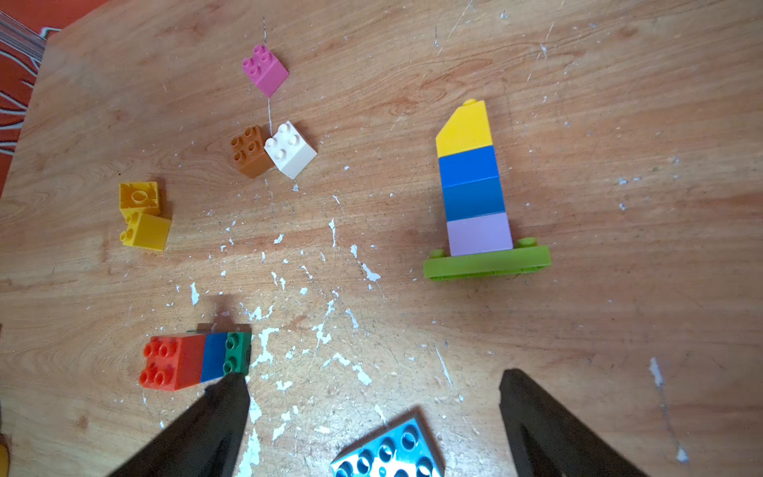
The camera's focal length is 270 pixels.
In the camera image, which side of the lego seen at (x=290, y=151), right or left, is the one nearer the gripper?
Answer:
right
If someone meant to list the lego seen at (x=290, y=151) and the pink brick seen at (x=481, y=234) from left to right but mistakenly went right to left, which would they name first, the pink brick seen at (x=481, y=234) or the lego seen at (x=290, y=151)?
Answer:
the pink brick
Reading the picture as a north-up map, is the lego seen at (x=290, y=151) further south than the pink brick seen at (x=481, y=234)?
Answer:
no
Would a rule saying the gripper must be to the left of the pink brick seen at (x=481, y=234), in the camera's view, be satisfied?
Answer:
yes
With one ping from a sonar on the camera, would it pick up the echo off the lego seen at (x=290, y=151) after the one off the pink brick seen at (x=481, y=234)?
Answer:
yes
If this photo were rotated 180 degrees, which would then sit nearer the bottom edge, the pink brick seen at (x=481, y=234) or the lego seen at (x=290, y=151)?
Answer:
the lego
